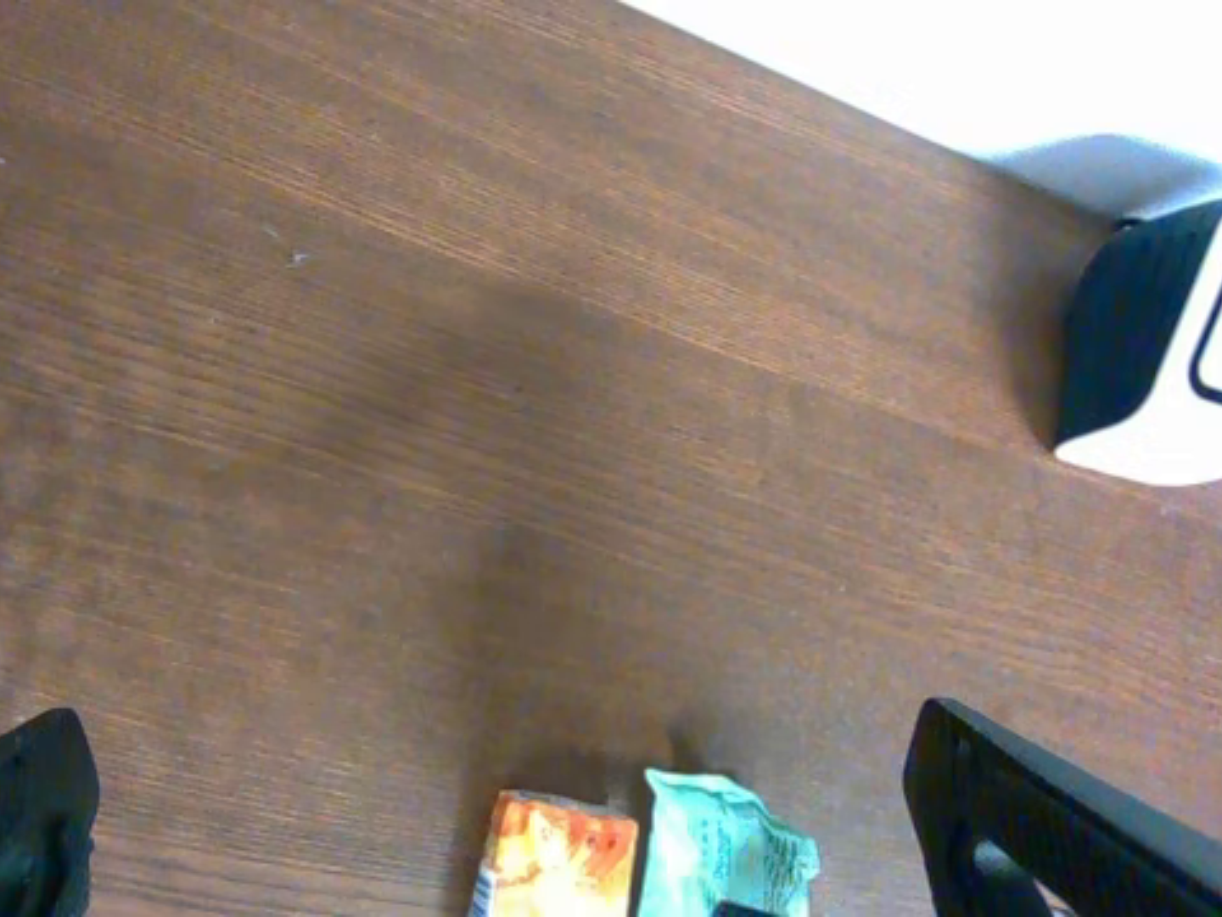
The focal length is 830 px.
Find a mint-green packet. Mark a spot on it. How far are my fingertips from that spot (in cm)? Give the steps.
Where the fingertips would meet: pixel (498, 752), depth ≈ 9.5 cm
Mint-green packet: pixel (726, 854), depth ≈ 30.5 cm
Forward = object depth - fingertip depth = 30.5 - 9.5 = 21.0 cm
Right of the fingertips ≈ 8.3 cm
Down from the fingertips ≈ 11.3 cm
Straight-line distance = √(forward² + right² + down²) = √(21.0² + 8.3² + 11.3²) = 25.3 cm
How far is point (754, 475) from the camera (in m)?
0.38
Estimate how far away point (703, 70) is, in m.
0.39
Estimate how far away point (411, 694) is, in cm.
32.5
